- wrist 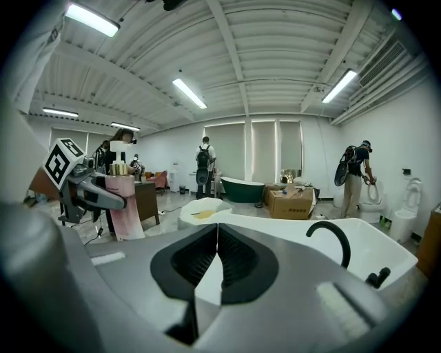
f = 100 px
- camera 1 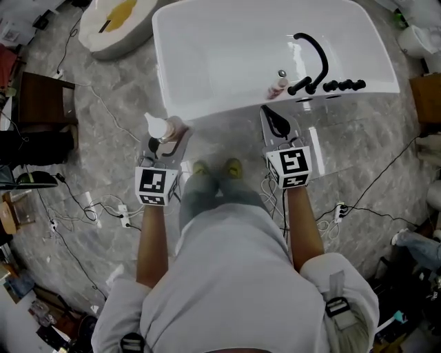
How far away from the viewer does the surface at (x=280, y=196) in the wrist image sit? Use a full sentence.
The surface at (x=280, y=196) in the wrist image appears at a camera distance of 175 cm.
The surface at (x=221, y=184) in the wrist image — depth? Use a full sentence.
From the look of it, the surface at (x=221, y=184) in the wrist image is 331 cm from the camera.
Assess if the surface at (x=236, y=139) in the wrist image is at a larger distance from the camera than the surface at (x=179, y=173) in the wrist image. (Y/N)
N.
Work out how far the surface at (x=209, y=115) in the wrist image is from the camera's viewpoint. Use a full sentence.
The distance from the camera to the surface at (x=209, y=115) in the wrist image comes out to 322 cm.
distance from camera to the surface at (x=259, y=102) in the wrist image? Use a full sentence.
From the look of it, the surface at (x=259, y=102) in the wrist image is 249 cm from the camera.
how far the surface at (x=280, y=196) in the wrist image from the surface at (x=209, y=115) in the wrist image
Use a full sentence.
The direct distance between the surface at (x=280, y=196) in the wrist image and the surface at (x=209, y=115) in the wrist image works out to 311 cm.
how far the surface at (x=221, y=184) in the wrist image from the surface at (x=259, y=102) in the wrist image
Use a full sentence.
The distance from the surface at (x=221, y=184) in the wrist image to the surface at (x=259, y=102) in the wrist image is 269 cm.
